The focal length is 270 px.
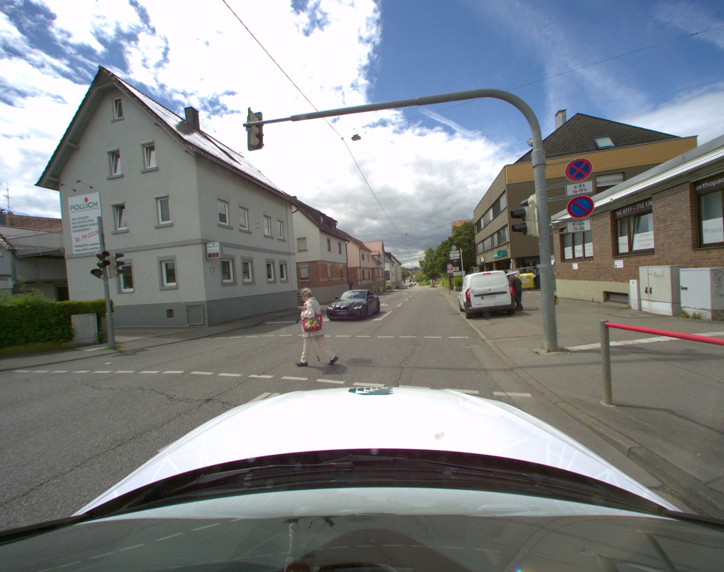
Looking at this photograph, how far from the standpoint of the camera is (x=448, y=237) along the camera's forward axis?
43.5m

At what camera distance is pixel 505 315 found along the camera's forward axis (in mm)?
10459

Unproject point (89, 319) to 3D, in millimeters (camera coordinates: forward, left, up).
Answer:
(9433, 9673, -1221)

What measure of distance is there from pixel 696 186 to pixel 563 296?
27.8ft

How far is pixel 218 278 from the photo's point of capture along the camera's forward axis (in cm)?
1400

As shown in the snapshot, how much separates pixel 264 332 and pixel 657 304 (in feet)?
42.5

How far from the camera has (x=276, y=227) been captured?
19618mm

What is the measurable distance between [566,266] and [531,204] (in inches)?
448

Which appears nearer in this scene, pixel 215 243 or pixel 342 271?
pixel 215 243

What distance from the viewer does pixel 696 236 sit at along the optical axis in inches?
291

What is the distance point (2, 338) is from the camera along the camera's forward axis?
26.3 ft

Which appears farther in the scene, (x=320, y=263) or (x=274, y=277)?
(x=320, y=263)

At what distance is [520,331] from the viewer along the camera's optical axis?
7245mm

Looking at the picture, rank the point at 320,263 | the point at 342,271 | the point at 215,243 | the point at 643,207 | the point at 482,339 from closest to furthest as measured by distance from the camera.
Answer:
the point at 482,339
the point at 643,207
the point at 215,243
the point at 320,263
the point at 342,271

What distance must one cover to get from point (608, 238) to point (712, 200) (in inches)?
143

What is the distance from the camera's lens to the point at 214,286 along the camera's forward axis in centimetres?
1373

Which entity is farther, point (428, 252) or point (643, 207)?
point (428, 252)

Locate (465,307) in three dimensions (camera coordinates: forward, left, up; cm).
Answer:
(1103, -402, -94)

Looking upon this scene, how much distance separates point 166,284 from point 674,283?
65.0 feet

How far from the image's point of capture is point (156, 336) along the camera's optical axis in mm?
11086

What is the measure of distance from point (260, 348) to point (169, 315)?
9.75 metres

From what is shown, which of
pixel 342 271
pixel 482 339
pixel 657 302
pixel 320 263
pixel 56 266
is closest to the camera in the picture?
pixel 482 339

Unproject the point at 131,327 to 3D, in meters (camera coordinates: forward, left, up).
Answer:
(14.20, 12.33, -2.25)
